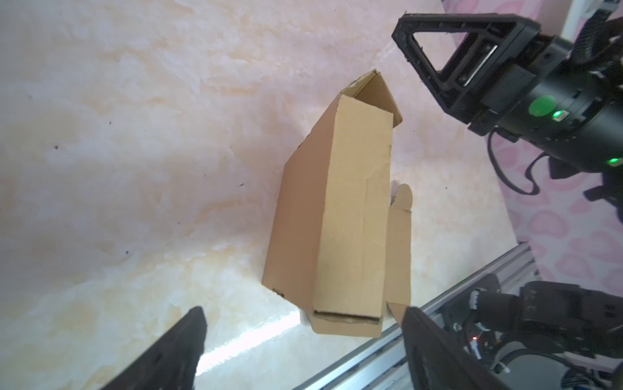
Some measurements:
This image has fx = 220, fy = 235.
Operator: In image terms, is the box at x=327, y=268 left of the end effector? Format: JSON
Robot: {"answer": false}
